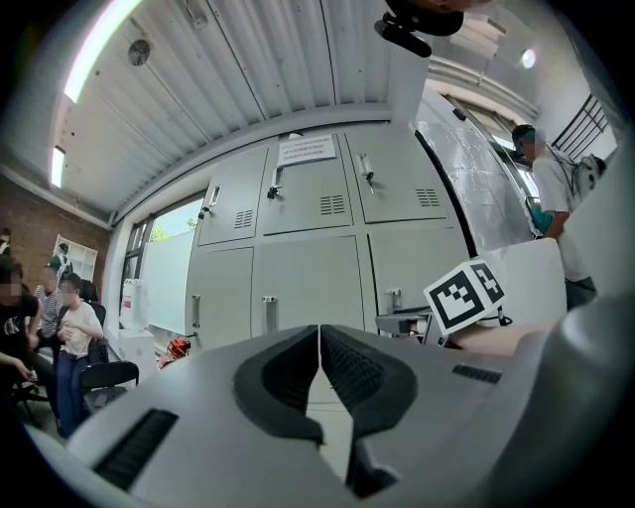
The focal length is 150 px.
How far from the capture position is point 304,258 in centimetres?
38.6

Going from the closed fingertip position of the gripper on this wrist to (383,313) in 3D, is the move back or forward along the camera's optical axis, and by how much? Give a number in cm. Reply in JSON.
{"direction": "forward", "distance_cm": 20.6}

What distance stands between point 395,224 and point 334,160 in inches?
11.85

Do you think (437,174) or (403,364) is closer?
(403,364)

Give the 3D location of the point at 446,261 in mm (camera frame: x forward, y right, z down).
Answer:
(319, 339, 24)

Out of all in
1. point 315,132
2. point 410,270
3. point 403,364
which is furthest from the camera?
point 315,132

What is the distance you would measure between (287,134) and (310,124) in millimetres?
250

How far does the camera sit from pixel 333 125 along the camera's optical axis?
3.914 ft

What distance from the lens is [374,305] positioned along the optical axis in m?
0.327

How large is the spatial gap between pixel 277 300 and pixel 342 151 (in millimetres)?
534

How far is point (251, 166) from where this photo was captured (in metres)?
0.533

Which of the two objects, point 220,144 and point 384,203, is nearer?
point 384,203

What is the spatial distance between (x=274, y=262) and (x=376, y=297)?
277 mm

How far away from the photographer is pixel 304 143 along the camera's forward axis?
516 mm

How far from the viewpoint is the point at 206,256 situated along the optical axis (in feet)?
1.465

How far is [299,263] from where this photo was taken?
38.4cm

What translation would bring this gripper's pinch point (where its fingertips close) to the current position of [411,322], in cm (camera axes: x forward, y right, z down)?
(8.7, 13.8, 5.6)

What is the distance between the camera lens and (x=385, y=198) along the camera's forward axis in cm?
39.4

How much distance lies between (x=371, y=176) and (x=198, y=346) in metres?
0.756

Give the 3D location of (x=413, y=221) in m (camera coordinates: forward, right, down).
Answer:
(0.364, 0.262, -0.084)

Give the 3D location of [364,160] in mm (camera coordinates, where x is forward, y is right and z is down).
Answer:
(443, 158, -311)

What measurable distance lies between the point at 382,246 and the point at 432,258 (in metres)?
0.137

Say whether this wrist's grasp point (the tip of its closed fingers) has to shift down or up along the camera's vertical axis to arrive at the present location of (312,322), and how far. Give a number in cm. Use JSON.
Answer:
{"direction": "down", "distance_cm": 11.5}

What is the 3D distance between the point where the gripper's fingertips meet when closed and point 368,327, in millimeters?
262

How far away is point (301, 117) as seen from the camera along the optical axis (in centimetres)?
113.0

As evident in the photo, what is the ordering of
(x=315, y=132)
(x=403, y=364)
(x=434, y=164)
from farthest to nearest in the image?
(x=315, y=132)
(x=434, y=164)
(x=403, y=364)

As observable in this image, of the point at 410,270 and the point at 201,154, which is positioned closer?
the point at 410,270
